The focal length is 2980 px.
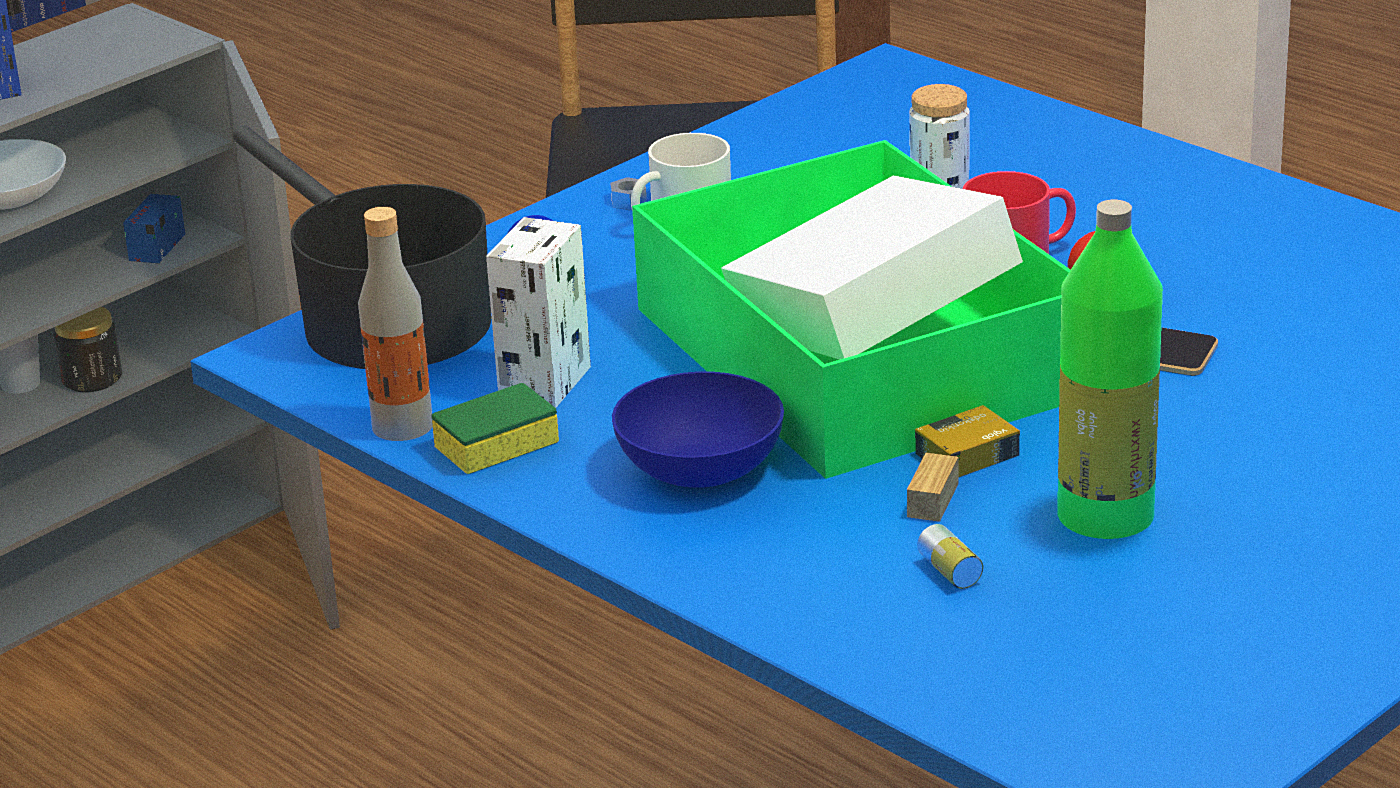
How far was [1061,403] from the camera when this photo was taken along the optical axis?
265.7cm

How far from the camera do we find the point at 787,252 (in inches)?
115.60

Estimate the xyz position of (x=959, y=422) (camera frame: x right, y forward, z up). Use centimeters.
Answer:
(24.6, 282.1, -2.7)

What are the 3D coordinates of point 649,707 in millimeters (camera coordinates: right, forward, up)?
(-66, 3888, -410)

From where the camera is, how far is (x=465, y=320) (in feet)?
9.948

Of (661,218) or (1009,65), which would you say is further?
(1009,65)

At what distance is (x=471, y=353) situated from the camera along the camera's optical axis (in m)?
3.042

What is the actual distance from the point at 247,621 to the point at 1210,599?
1858 mm

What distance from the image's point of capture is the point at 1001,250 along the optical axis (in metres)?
2.891

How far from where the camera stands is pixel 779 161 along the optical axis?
341.2cm

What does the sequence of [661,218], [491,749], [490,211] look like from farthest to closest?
[490,211], [491,749], [661,218]

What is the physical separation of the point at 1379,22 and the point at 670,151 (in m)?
2.861

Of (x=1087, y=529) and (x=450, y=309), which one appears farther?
(x=450, y=309)

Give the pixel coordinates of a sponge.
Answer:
(495, 428)

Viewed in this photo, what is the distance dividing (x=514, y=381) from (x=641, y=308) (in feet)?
0.718

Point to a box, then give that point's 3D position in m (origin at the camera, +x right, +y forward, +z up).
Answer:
(970, 439), at (0.254, 2.792, -0.043)

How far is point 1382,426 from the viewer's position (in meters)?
2.837

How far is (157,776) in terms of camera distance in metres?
3.803

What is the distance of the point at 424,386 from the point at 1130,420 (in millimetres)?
696
